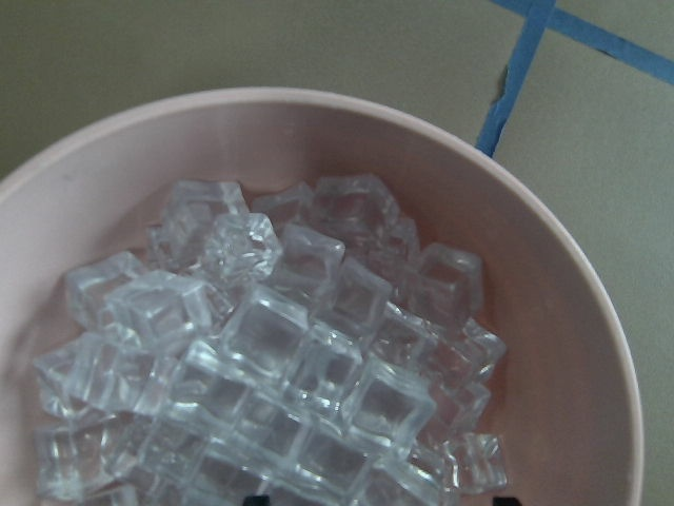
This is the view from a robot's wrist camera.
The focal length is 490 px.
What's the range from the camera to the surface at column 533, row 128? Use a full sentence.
The surface at column 533, row 128 sits 0.225 m from the camera.
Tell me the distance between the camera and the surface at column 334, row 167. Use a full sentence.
The surface at column 334, row 167 sits 0.164 m from the camera.
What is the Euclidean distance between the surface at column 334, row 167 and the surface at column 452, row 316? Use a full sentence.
The vector from the surface at column 334, row 167 to the surface at column 452, row 316 has a length of 0.071 m.
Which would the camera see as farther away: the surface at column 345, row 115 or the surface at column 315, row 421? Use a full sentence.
Of the surface at column 345, row 115 and the surface at column 315, row 421, the camera is farther from the surface at column 315, row 421.
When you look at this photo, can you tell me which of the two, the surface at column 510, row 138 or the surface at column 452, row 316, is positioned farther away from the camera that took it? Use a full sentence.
Between the surface at column 452, row 316 and the surface at column 510, row 138, the one that lies farther from the camera is the surface at column 510, row 138.
